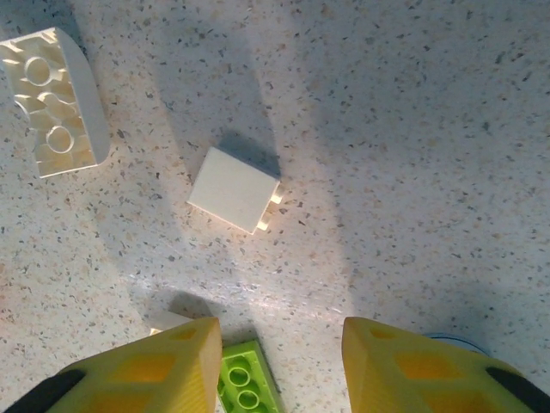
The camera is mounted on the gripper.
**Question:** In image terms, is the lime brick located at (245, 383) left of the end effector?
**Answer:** Yes.

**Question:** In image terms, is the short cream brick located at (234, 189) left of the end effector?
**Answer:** Yes.

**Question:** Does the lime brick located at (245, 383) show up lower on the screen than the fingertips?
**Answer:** Yes.

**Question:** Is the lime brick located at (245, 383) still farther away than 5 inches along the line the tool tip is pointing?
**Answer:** No.

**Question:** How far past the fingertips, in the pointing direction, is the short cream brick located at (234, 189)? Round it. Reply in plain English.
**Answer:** Along the gripper's pointing direction, the short cream brick located at (234, 189) lies ahead of the fingertips by 3 inches.

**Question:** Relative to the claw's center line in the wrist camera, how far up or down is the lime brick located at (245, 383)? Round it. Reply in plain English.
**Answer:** To bring the jaws onto the lime brick located at (245, 383) vertically in the wrist view, the gripper should travel 4 inches down.

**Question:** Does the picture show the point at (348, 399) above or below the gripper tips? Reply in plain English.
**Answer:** In the picture, the point at (348, 399) is below the gripper tips.

